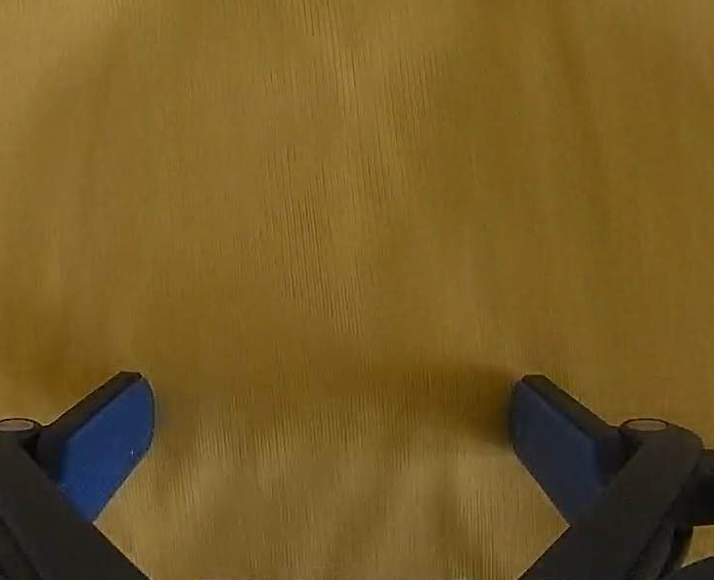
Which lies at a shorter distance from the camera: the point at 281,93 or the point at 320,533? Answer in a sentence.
Between the point at 281,93 and the point at 320,533, the one more in the foreground is the point at 320,533.
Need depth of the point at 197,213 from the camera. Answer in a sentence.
From where the picture was taken, the point at 197,213 is about 170 millimetres away.
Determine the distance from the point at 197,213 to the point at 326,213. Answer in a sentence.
Between the point at 197,213 and the point at 326,213, the distance is 31 millimetres.
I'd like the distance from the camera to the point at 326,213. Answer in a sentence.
The camera is separated from the point at 326,213 by 170 millimetres.
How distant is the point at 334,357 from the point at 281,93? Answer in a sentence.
The point at 281,93 and the point at 334,357 are 68 millimetres apart.
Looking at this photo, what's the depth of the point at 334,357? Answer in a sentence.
The point at 334,357 sits 162 millimetres from the camera.
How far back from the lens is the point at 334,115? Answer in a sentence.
The camera depth at the point at 334,115 is 176 millimetres.
